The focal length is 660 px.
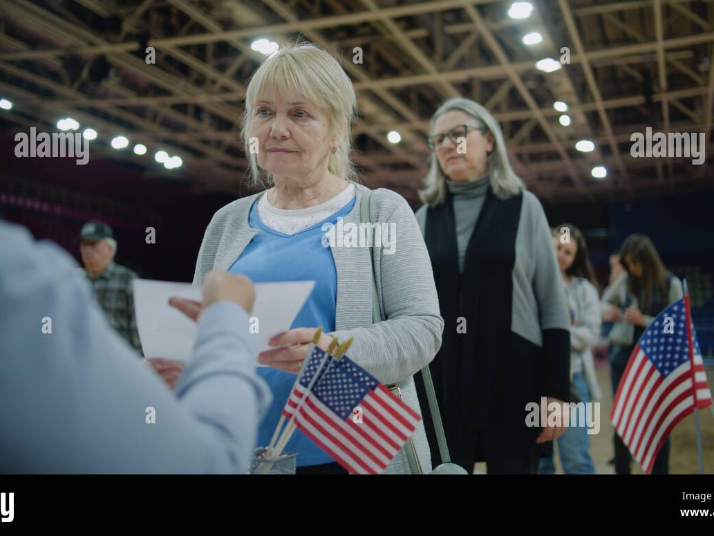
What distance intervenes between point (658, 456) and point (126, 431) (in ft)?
12.9

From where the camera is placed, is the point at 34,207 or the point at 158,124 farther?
the point at 158,124

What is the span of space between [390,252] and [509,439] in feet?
3.74

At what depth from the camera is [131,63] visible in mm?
8312

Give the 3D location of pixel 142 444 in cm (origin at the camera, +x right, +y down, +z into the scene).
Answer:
(-20, 16, 61)

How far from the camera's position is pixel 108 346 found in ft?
1.99

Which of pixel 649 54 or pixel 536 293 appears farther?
pixel 649 54

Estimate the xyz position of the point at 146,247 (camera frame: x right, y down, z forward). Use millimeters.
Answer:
(-2961, -292, 9297)

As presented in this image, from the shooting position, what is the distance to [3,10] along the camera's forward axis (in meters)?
7.00

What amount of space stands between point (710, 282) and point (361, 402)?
1050 cm

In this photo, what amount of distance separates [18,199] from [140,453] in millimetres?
7009

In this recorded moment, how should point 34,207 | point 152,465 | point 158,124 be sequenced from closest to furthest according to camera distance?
point 152,465 → point 34,207 → point 158,124

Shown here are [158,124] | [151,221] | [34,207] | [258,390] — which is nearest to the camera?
[258,390]

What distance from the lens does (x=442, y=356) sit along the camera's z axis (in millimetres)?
2236

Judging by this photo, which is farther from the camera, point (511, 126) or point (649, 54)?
point (511, 126)

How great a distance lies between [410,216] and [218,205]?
0.83 m

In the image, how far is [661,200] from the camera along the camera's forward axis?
13803 millimetres

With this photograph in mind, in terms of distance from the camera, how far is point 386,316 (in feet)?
4.36

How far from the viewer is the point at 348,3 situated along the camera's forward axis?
7.68 metres

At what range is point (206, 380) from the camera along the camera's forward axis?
2.31 feet

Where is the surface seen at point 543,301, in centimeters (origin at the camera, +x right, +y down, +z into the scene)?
(63, 11, 221)

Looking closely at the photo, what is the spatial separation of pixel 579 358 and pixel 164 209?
6112mm

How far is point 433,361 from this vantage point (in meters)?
2.28
